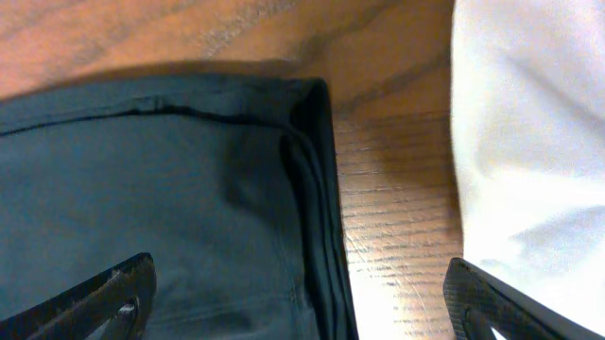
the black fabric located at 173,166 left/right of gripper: left
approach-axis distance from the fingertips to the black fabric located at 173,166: 1.9 inches
